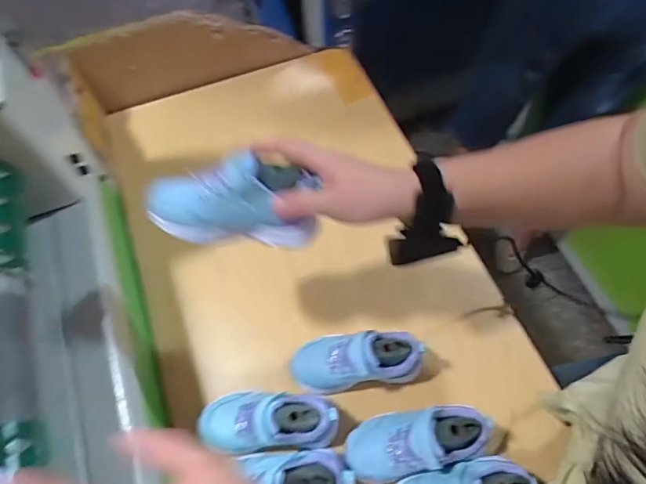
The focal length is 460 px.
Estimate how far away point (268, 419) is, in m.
0.504
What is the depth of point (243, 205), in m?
0.422
